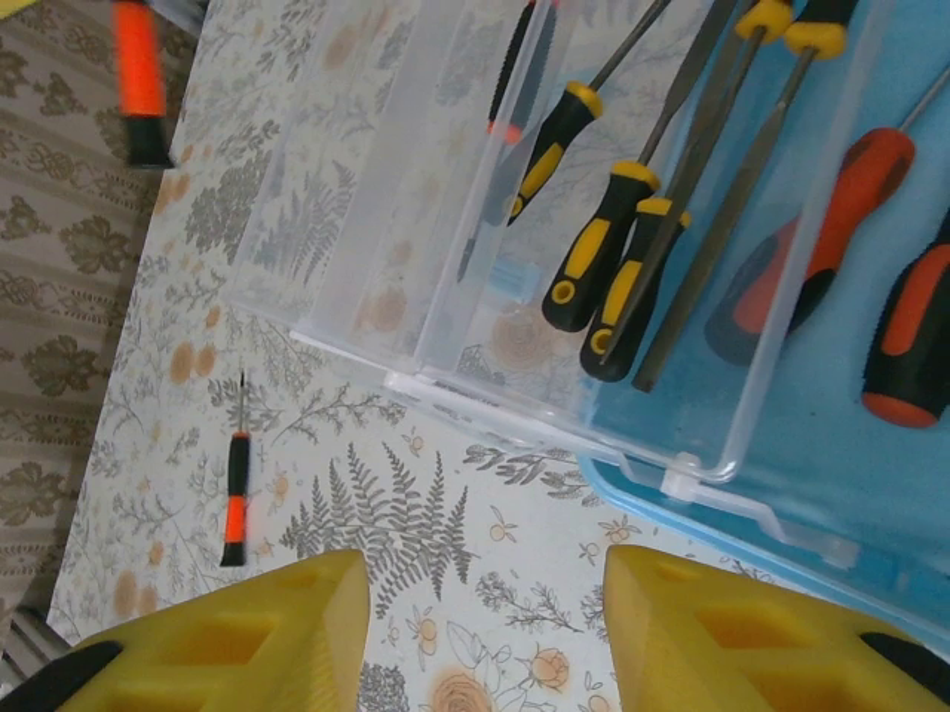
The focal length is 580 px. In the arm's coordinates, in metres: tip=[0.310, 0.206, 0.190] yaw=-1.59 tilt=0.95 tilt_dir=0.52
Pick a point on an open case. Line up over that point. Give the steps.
Open case: pixel (831, 447)
Spot straight below the gripper: (742, 556)
Error right in the image ≈ 0.038 m
Error up in the image ≈ 0.038 m
Image right, in the arm's axes = (cos(yaw), sin(yaw)) = (cos(-1.59), sin(-1.59)) = (-0.019, -1.000)
Image up, in the arm's axes = (-sin(yaw), cos(yaw)) = (1.000, -0.019)
Move = error right · image right + error up · image up = 0.038 · (-0.019, -1.000) + 0.038 · (1.000, -0.019) = (0.037, -0.039) m
Target = tip + move = (0.310, 0.206) + (0.037, -0.039) = (0.347, 0.167) m
Distance to move = √(0.037² + (-0.039)²) = 0.054 m
Lined up before the move (within 0.02 m)? 0.054 ≥ 0.02, so no
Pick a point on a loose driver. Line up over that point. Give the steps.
Loose driver: pixel (235, 497)
Spot straight below the gripper: (742, 556)
Error right in the image ≈ -0.334 m
Error up in the image ≈ 0.045 m
Image right, in the arm's axes = (cos(yaw), sin(yaw)) = (cos(-1.59), sin(-1.59)) = (-0.019, -1.000)
Image up, in the arm's axes = (-sin(yaw), cos(yaw)) = (1.000, -0.019)
Move = error right · image right + error up · image up = -0.334 · (-0.019, -1.000) + 0.045 · (1.000, -0.019) = (0.051, 0.333) m
Target = tip + move = (0.310, 0.206) + (0.051, 0.333) = (0.361, 0.539) m
Distance to move = √(0.051² + 0.333²) = 0.337 m
Lined up before the move (within 0.02 m)? 0.337 ≥ 0.02, so no
